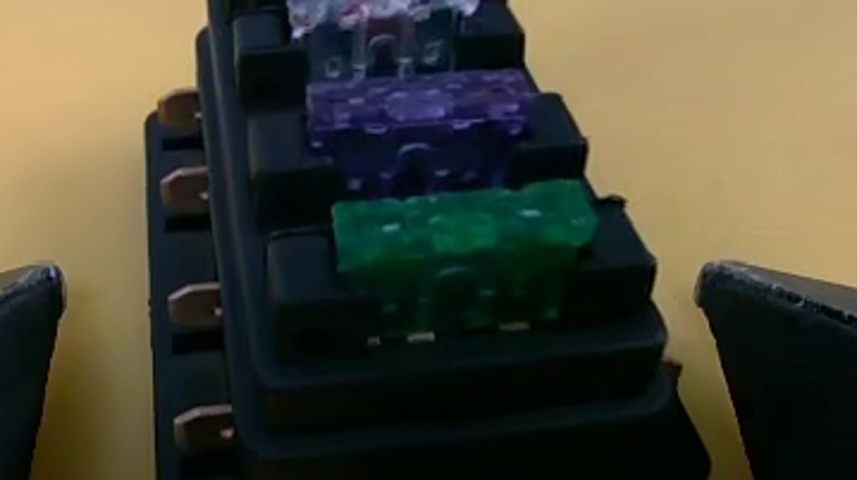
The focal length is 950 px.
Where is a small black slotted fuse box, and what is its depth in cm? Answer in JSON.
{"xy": [416, 385], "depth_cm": 8.1}
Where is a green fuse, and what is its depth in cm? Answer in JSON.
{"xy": [452, 261], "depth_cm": 7.7}
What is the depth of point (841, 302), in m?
0.081
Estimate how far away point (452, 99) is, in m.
0.092
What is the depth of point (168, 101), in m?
0.130
